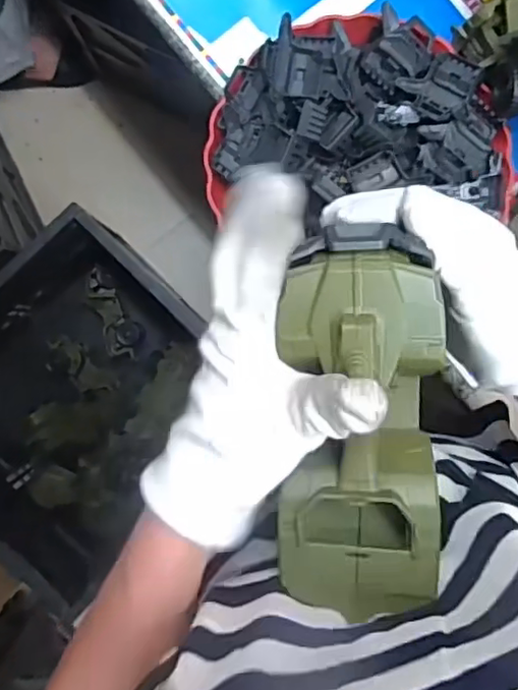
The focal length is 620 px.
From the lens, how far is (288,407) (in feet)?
0.96

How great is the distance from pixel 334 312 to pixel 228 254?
0.06m

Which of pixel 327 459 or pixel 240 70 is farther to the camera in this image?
pixel 240 70

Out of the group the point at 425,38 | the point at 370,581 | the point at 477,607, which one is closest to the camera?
the point at 477,607

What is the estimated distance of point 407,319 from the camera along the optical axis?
0.938ft

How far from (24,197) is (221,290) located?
3.321 feet

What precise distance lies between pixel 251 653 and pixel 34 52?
1.15 metres

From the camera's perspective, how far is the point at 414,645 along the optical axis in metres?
0.26

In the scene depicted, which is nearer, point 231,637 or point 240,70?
point 231,637

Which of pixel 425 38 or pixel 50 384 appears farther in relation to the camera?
pixel 50 384

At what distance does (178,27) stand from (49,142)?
785 millimetres

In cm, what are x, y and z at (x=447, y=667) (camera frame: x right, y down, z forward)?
(6.9, 11.6, 23.2)

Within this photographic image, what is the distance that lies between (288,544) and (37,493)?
90.4 centimetres

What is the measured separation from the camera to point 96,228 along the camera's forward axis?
919mm

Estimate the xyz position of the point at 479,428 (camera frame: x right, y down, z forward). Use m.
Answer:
(0.170, 0.063, 0.476)

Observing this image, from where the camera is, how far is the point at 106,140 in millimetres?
1256

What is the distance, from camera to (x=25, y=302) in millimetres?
1121

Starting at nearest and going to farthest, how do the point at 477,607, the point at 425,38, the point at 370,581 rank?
the point at 477,607 → the point at 370,581 → the point at 425,38

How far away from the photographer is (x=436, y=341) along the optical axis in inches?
11.20

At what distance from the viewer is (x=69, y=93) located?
1191mm

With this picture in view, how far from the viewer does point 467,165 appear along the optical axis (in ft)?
1.62

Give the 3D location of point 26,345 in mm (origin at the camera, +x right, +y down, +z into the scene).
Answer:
(-414, -3, 1139)

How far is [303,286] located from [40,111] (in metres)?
1.08
